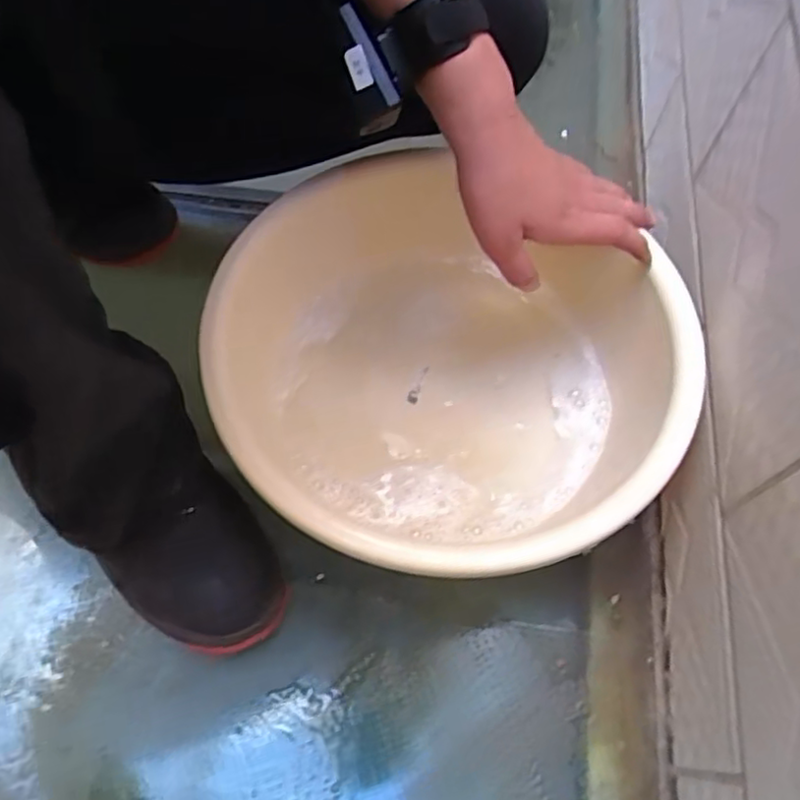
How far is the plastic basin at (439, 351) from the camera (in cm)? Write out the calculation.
Edges: (198, 361), (705, 361)
Real span ≈ 38.4 cm
Span in the image = 705 − 198 = 507 px
Focal length ≈ 660 px
Depth = focal length × real span ÷ span in the image = 660 × 38.4 ÷ 507 = 50.0 cm
